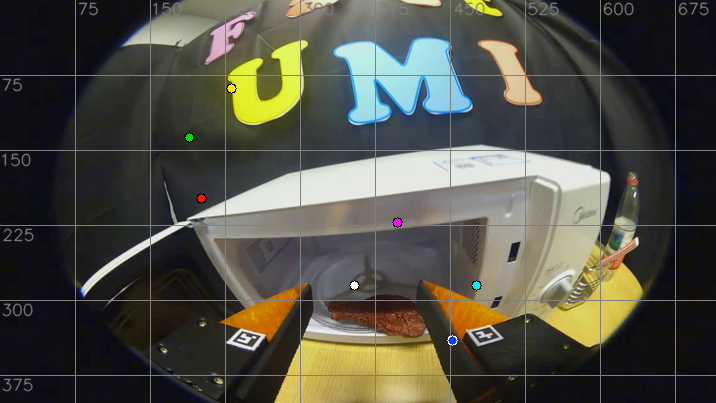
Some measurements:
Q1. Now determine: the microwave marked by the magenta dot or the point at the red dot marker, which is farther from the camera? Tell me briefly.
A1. The point at the red dot marker.

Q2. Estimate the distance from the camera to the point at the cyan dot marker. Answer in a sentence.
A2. It's roughly 5.6 in from the lens.

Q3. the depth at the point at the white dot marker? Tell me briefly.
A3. 11.5 in or so.

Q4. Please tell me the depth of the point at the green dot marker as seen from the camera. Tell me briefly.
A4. Roughly 22.6 in from the viewpoint.

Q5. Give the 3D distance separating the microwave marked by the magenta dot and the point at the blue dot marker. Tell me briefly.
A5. 3.1 in or so.

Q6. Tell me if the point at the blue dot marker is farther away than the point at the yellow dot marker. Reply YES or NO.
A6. NO

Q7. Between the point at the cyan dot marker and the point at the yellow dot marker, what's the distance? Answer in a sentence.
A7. My estimate is 33.6 in.

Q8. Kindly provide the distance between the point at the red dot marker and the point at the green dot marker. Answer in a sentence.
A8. The distance is about 10.9 in.

